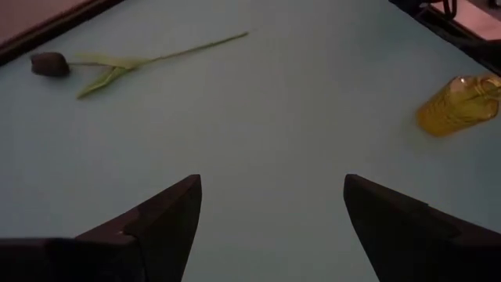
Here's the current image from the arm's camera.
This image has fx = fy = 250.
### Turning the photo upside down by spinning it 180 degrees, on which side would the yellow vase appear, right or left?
left

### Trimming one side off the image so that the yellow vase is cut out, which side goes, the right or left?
right

